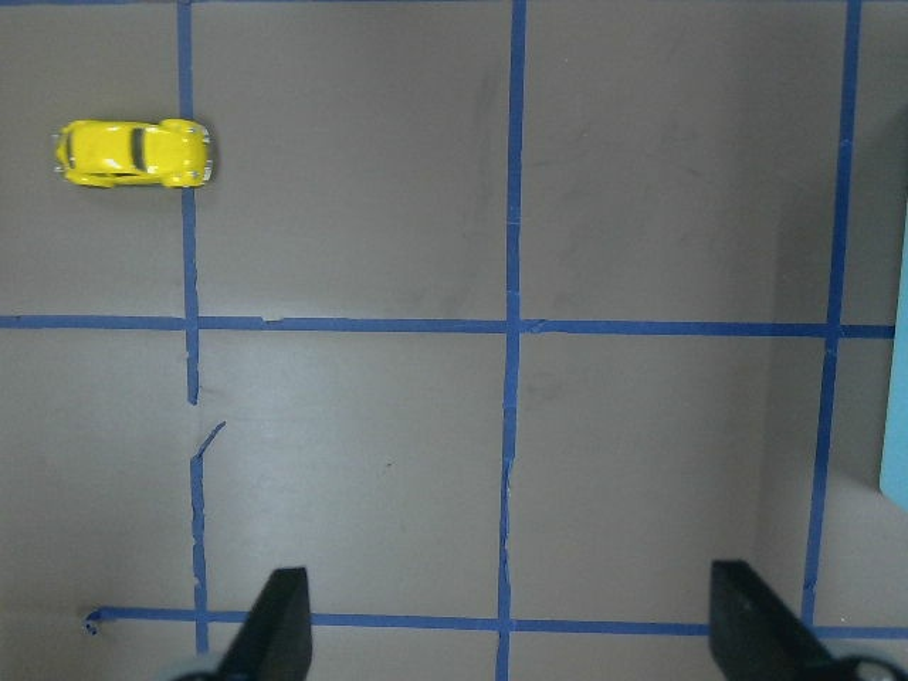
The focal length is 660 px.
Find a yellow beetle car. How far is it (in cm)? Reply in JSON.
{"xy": [100, 152], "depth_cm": 47.1}
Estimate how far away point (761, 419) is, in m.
0.503
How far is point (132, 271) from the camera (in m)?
0.507
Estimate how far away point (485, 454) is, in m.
0.514
